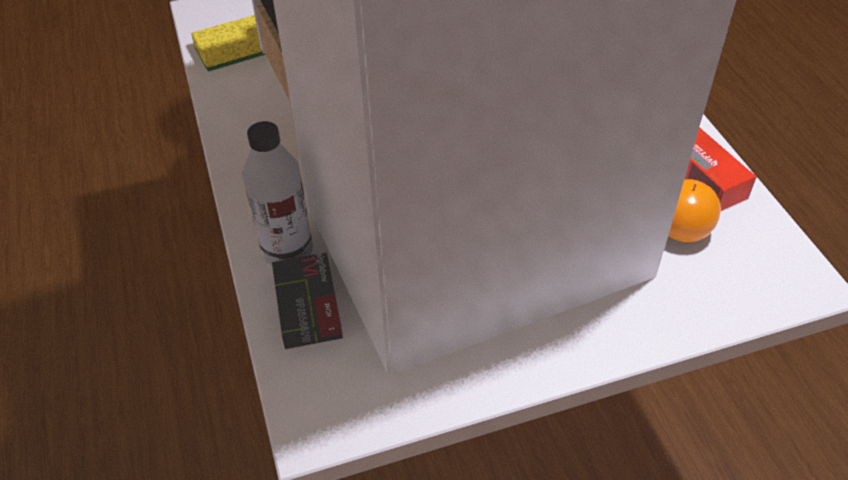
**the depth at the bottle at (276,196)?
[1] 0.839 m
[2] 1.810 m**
1

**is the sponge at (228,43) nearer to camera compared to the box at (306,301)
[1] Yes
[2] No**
2

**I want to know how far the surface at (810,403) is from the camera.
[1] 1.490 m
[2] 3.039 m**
1

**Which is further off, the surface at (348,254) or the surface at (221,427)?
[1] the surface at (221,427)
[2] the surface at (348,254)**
1

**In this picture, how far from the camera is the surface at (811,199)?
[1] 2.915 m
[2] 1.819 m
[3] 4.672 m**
2

